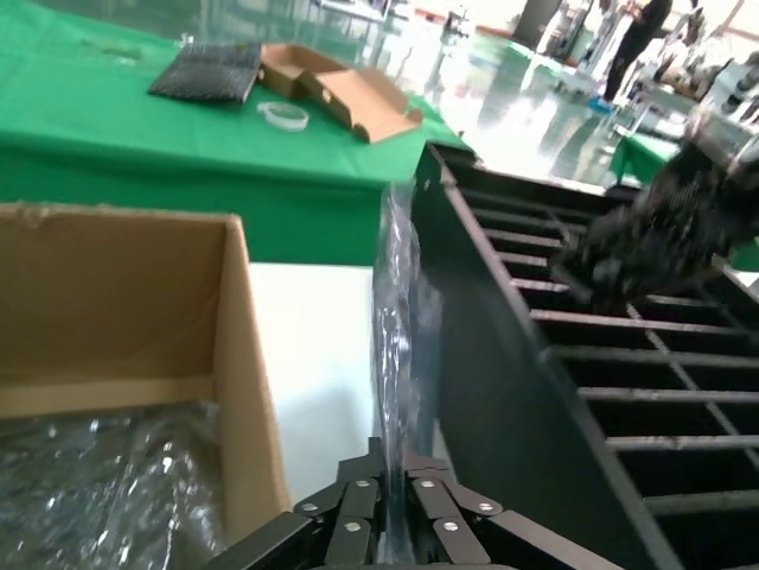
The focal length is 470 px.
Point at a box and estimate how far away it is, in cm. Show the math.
Position in the image: (359, 97)
Opposite edges: (264, 45), (413, 128)
Size in pixels = sqrt((413 - 264)**2 + (128 - 45)**2) = 171 px
Actual size ~ 40.8 cm
Distance from the camera = focal length * actual size / size in pixels = 470 * 40.8 / 171 = 112.1 cm
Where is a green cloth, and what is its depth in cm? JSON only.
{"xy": [85, 135], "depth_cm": 66.5}
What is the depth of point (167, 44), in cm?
105.2
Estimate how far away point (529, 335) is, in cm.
31.0
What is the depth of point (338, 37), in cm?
508.6
